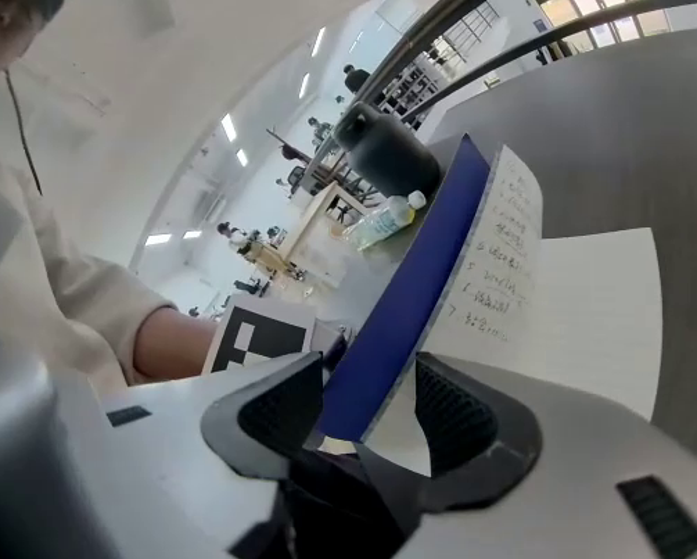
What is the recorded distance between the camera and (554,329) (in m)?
0.124

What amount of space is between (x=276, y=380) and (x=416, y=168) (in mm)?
381

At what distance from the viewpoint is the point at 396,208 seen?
1.171ft

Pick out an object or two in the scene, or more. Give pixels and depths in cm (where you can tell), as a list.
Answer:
- bottle (390, 218): 37.0 cm
- blank page (577, 308)
- handwritten sheet (509, 246)
- cover (431, 251)

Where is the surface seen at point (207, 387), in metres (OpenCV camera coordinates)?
(-0.054, 0.042, 0.070)

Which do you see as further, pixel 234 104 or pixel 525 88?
pixel 234 104

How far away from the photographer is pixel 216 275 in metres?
5.569

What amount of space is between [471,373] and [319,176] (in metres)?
2.216

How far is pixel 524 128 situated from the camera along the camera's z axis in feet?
0.718

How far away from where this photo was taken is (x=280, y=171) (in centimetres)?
491.2

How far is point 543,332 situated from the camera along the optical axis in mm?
131

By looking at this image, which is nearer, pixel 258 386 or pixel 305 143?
pixel 258 386

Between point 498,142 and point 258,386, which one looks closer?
point 258,386

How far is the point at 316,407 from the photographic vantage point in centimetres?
10.5

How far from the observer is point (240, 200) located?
16.662 ft

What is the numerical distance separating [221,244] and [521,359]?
251.78 inches

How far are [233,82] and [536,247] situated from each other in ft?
9.002

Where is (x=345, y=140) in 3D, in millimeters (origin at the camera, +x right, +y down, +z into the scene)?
(-9, -247, 328)
